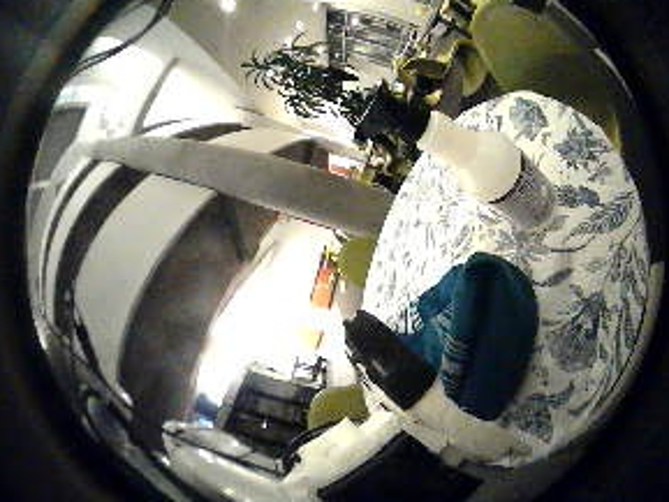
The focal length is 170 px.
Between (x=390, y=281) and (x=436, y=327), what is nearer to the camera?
(x=436, y=327)

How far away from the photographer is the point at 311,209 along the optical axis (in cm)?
188.4

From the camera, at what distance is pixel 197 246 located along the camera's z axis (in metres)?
1.85

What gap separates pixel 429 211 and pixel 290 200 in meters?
1.64

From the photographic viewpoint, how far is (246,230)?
2.90 meters

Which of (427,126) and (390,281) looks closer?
(427,126)

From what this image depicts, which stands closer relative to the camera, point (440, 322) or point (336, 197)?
point (440, 322)

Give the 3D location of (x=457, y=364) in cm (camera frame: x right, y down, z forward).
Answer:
(14.1, 13.8, 15.7)

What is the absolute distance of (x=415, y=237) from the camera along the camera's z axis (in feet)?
1.70

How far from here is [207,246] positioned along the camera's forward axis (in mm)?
2043

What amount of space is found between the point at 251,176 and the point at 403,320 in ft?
6.68

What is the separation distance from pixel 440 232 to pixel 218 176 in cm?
229.7

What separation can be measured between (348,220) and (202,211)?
1.70m

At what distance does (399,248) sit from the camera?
2.010 ft

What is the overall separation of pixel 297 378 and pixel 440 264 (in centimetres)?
474.1

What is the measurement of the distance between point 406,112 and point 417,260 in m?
0.42

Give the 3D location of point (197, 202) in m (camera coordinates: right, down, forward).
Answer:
(-1.606, -0.538, 1.699)

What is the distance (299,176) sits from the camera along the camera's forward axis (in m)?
1.80

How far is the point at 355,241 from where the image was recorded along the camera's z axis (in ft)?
5.15

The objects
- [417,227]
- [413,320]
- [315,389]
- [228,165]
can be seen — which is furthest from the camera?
[315,389]

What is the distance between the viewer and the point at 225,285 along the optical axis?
290.2cm

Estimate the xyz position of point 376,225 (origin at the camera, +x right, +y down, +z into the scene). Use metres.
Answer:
(0.461, -0.280, 1.897)

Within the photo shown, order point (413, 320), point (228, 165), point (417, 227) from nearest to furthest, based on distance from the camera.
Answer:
point (413, 320) → point (417, 227) → point (228, 165)
